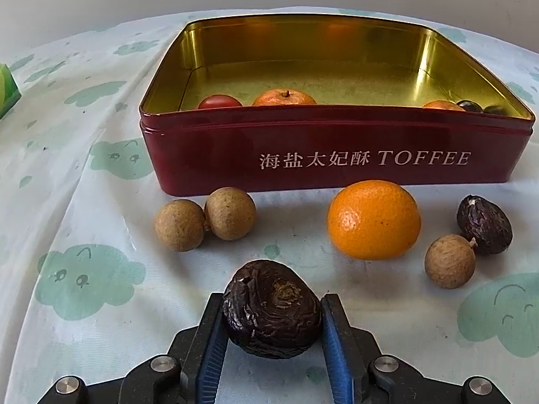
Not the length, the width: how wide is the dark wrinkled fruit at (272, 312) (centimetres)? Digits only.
3.3
